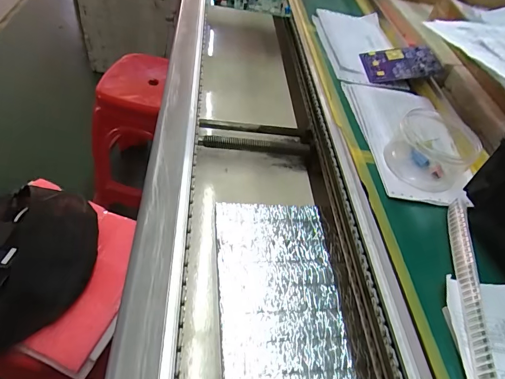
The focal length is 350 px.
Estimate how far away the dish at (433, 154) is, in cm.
44.1
